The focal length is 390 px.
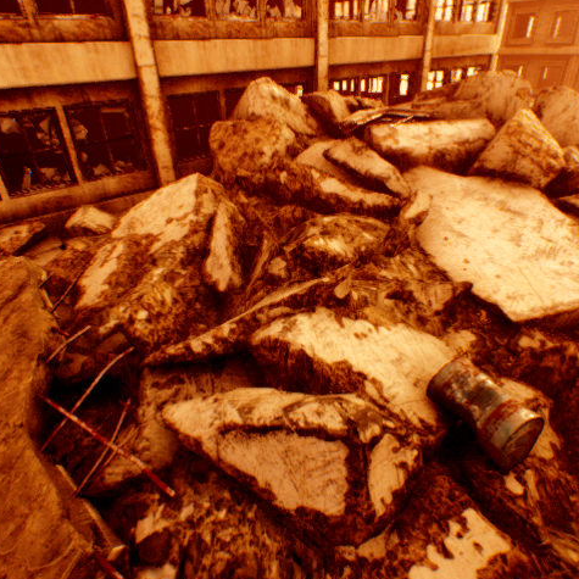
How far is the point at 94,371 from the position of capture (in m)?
4.25

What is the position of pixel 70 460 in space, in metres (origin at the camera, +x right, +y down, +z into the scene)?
(-2.13, 1.65, 3.95)

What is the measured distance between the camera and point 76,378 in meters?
4.23

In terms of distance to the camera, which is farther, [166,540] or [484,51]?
[484,51]

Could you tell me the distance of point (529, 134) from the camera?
713cm

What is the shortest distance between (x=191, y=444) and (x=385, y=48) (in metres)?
13.1

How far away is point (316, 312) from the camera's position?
4.08 meters

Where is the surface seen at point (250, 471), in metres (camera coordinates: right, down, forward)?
(-0.29, 1.34, 2.99)

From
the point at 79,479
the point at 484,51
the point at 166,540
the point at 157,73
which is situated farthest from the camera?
the point at 484,51

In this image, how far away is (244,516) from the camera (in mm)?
3261

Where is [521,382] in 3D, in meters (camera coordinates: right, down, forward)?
(2.53, 1.00, 4.28)

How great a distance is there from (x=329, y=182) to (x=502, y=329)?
3486 millimetres

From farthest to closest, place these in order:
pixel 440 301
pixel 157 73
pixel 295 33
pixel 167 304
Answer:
pixel 295 33
pixel 157 73
pixel 440 301
pixel 167 304

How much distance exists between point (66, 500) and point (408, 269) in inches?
186

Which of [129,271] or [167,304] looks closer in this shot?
[167,304]

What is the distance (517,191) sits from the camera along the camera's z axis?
7153mm

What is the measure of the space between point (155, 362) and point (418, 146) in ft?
22.1

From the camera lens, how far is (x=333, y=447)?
2.78 m

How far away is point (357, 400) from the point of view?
301cm

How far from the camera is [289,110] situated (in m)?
8.77

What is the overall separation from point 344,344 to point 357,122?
248 inches

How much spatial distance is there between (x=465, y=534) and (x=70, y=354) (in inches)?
161

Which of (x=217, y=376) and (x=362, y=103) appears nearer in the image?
(x=217, y=376)
